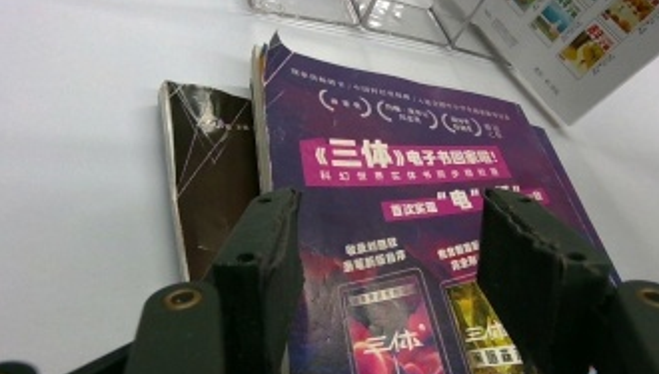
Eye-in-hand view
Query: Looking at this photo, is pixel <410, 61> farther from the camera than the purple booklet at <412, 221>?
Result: yep
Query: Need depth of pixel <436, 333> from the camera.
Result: 16.9 centimeters
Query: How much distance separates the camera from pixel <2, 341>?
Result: 13.5 centimeters
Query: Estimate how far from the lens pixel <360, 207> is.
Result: 19.1 centimeters
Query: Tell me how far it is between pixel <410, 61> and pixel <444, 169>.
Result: 11.6 centimeters
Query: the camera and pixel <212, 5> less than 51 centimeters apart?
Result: yep
